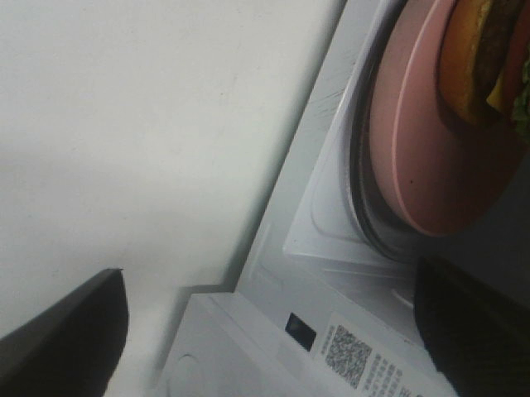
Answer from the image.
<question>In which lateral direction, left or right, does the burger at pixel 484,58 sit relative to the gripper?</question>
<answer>right</answer>
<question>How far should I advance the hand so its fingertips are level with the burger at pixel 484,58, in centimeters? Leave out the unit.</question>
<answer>17.7</answer>
